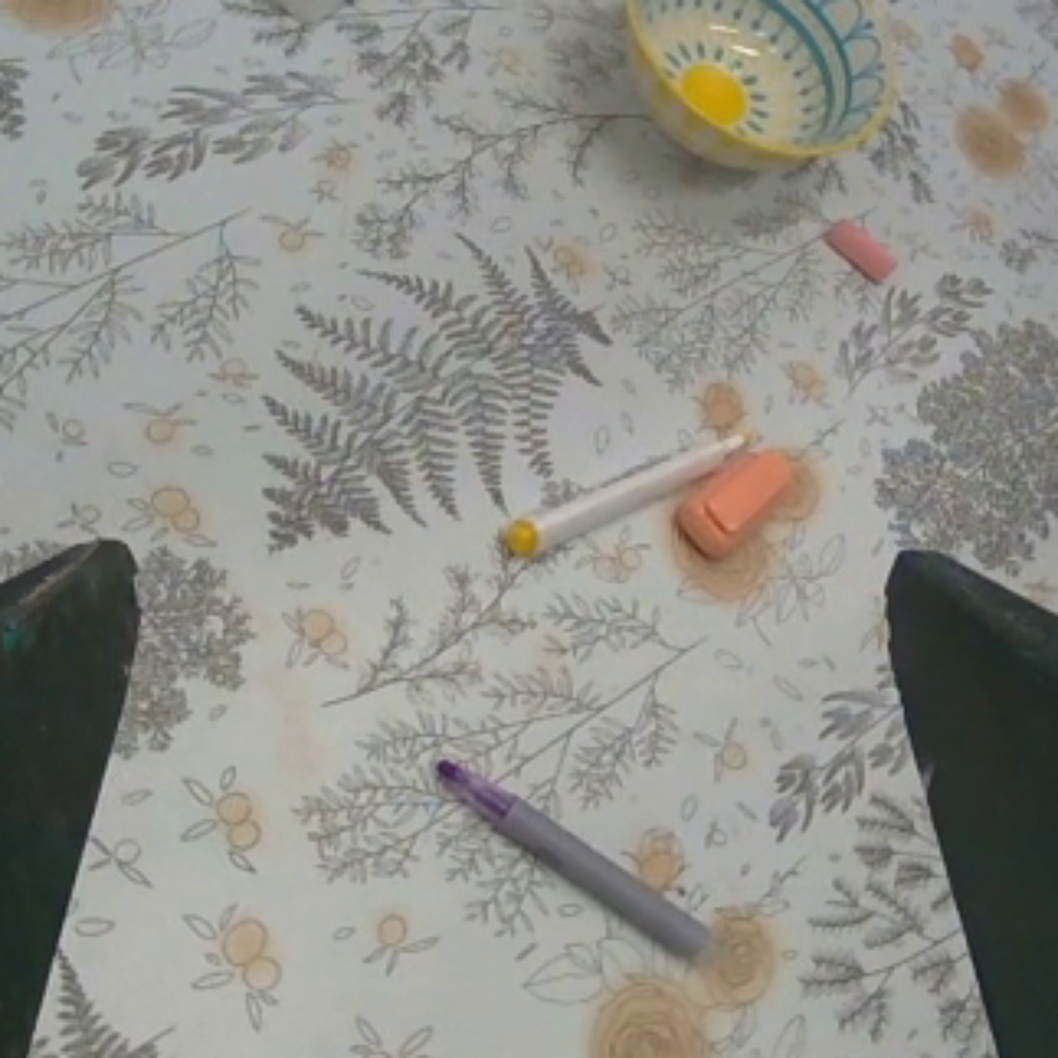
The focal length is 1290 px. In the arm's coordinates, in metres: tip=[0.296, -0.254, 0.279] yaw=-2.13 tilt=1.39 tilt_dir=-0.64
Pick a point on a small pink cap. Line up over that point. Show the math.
Small pink cap: pixel (863, 250)
Going straight down, the gripper lands at: (165, 890)
Gap right in the image ≈ 0.255 m
Gap up in the image ≈ 0.274 m
Image right, in the arm's axes = (cos(yaw), sin(yaw)) = (cos(-2.13), sin(-2.13)) = (-0.531, -0.848)
Image up, in the arm's axes = (-sin(yaw), cos(yaw)) = (0.848, -0.531)
Move = gap right · image right + gap up · image up = 0.255 · (-0.531, -0.848) + 0.274 · (0.848, -0.531) = (0.097, -0.362) m
Goal = tip + move = (0.296, -0.254) + (0.097, -0.362) = (0.393, -0.616) m
Distance to move = √(0.097² + (-0.362)²) = 0.375 m
Lined up before the move (within 0.02 m)? 0.375 ≥ 0.02, so no
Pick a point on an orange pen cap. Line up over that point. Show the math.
Orange pen cap: pixel (738, 496)
Going straight down, the gripper lands at: (165, 890)
Gap right in the image ≈ 0.179 m
Gap up in the image ≈ 0.142 m
Image right, in the arm's axes = (cos(yaw), sin(yaw)) = (cos(-2.13), sin(-2.13)) = (-0.531, -0.848)
Image up, in the arm's axes = (-sin(yaw), cos(yaw)) = (0.848, -0.531)
Move = gap right · image right + gap up · image up = 0.179 · (-0.531, -0.848) + 0.142 · (0.848, -0.531) = (0.025, -0.227) m
Goal = tip + move = (0.296, -0.254) + (0.025, -0.227) = (0.321, -0.481) m
Distance to move = √(0.025² + (-0.227)²) = 0.228 m
Lined up before the move (within 0.02 m)? 0.228 ≥ 0.02, so no
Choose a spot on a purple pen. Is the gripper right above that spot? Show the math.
Purple pen: pixel (682, 935)
Going straight down, the gripper lands at: (165, 890)
Gap right in the image ≈ 0.158 m
Gap up in the image ≈ -0.005 m
Image right, in the arm's axes = (cos(yaw), sin(yaw)) = (cos(-2.13), sin(-2.13)) = (-0.531, -0.848)
Image up, in the arm's axes = (-sin(yaw), cos(yaw)) = (0.848, -0.531)
Move = gap right · image right + gap up · image up = 0.158 · (-0.531, -0.848) + (-0.005) · (0.848, -0.531) = (-0.088, -0.131) m
Goal = tip + move = (0.296, -0.254) + (-0.088, -0.131) = (0.208, -0.385) m
Distance to move = √((-0.088)² + (-0.131)²) = 0.158 m
Lined up (within 0.02 m)? 0.158 ≥ 0.02, so no
